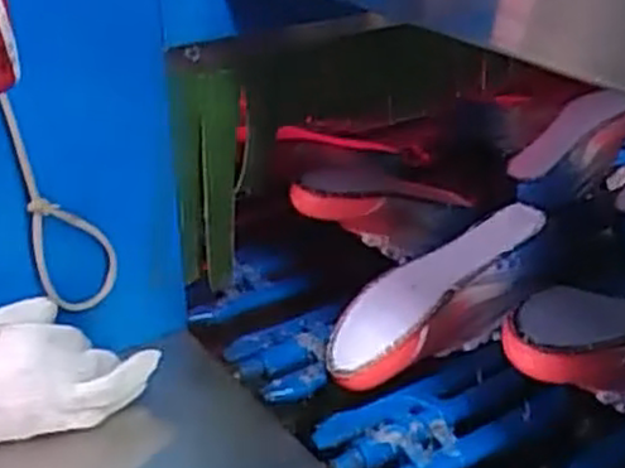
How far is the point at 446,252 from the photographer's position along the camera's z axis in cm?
76.7

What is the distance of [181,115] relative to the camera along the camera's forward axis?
719mm

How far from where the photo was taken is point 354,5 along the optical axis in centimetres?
68.4

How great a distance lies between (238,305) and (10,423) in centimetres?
28.1

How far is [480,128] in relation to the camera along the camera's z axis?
111.0 centimetres

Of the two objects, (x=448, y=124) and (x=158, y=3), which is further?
(x=448, y=124)

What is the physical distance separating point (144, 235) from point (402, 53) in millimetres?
285

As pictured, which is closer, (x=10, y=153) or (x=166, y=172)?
(x=10, y=153)

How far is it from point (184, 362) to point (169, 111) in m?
0.20

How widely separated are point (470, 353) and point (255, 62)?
32.0cm

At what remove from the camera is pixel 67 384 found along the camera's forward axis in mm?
616

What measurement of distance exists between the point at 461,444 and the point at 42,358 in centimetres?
31.0

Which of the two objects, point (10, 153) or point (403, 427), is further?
point (403, 427)

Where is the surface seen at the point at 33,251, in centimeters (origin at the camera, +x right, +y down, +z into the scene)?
(-20.0, 1.2, 64.9)

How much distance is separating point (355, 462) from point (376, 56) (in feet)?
1.19

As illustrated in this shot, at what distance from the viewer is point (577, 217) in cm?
102.0

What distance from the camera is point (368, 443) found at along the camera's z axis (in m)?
0.66

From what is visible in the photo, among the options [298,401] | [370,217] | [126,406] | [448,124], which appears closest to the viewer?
[126,406]

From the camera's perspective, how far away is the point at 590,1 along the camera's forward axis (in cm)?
102.7

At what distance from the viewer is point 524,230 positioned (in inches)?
30.19

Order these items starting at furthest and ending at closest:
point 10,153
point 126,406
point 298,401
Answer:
point 298,401, point 126,406, point 10,153

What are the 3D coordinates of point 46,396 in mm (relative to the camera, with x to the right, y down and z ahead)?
(-178, 108, 613)

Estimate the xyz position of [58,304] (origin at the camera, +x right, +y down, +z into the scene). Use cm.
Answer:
(-18.6, 5.1, 66.4)
